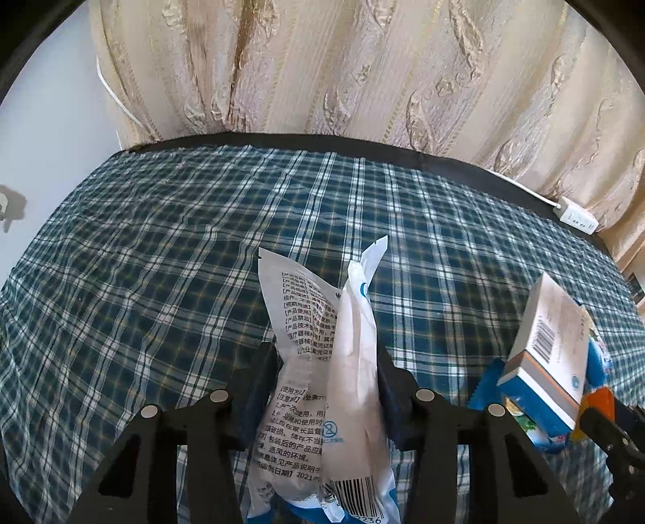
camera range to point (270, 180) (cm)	24.2
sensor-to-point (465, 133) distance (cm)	28.7
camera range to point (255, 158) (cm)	27.5
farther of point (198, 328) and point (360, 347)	point (198, 328)
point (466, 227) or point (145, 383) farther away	point (466, 227)
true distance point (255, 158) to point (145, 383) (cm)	27.3
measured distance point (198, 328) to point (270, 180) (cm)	17.3
